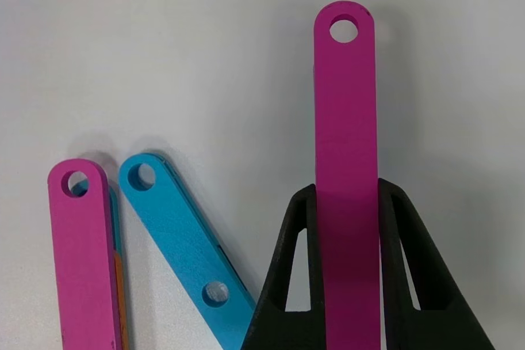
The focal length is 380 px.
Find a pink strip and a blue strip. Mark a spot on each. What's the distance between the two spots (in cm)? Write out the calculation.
Pink strip: at (87, 288), depth ≈ 13.4 cm
Blue strip: at (188, 259), depth ≈ 13.8 cm
Offset in the image plane ≈ 3.7 cm
Depth offset = 13.8 - 13.4 = 0.4 cm
Total distance = √(offset in the image plane² + depth offset²) = √(3.7² + 0.4²) = 3.7 cm
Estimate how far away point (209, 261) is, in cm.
13.9
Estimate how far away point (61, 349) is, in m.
0.146
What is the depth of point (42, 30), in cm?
14.0
